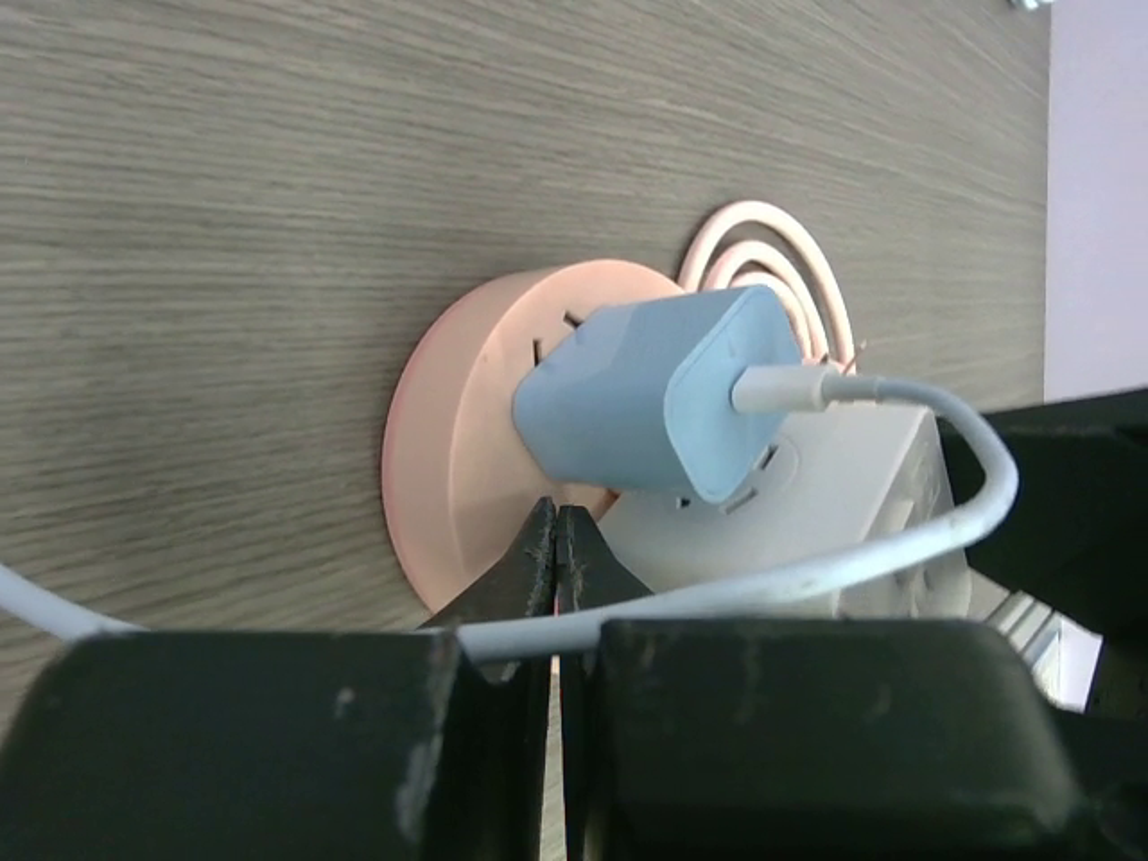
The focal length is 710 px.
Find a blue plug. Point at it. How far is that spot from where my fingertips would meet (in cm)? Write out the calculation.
Where the fingertips would meet: pixel (559, 520), depth: about 14.9 cm
Blue plug: pixel (628, 408), depth: about 12.1 cm
Ahead = object depth - fingertip depth = 12.1 - 14.9 = -2.8 cm
Right of the fingertips: about 1.2 cm
Down from the fingertips: about -2.3 cm
Distance = sqrt(ahead^2 + right^2 + down^2) = sqrt((-2.8)^2 + 1.2^2 + (-2.3)^2) = 3.8 cm
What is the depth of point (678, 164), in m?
0.23
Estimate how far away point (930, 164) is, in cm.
38.6
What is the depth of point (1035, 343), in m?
0.56
